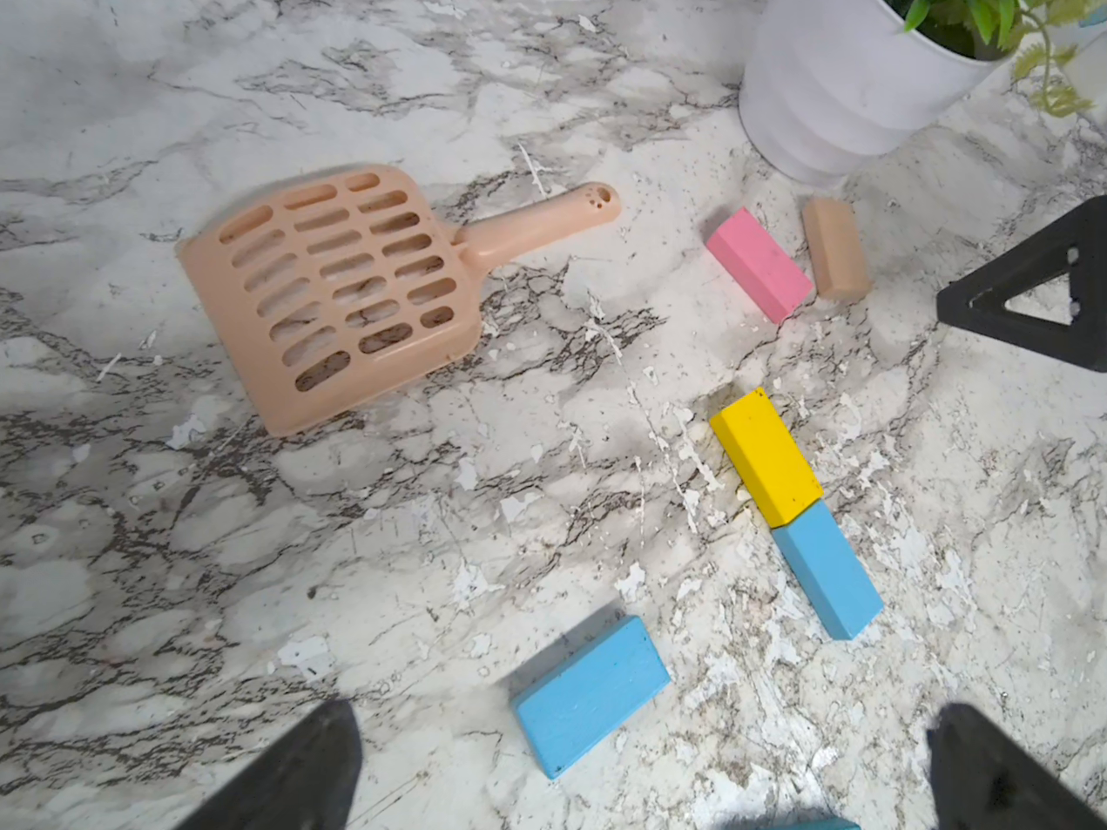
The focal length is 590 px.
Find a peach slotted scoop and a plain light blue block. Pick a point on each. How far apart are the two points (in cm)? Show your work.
Peach slotted scoop: at (339, 283), depth ≈ 23.3 cm
Plain light blue block: at (583, 700), depth ≈ 22.7 cm
Difference in the image plane ≈ 18.1 cm
Depth difference = 23.3 − 22.7 = 0.6 cm
Distance = √(difference in the image plane² + depth difference²) = √(18.1² + 0.6²) = 18.1 cm
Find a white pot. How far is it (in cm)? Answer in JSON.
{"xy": [850, 80], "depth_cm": 30.6}
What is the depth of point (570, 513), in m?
0.261
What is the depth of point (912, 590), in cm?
31.4
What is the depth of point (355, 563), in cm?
22.5
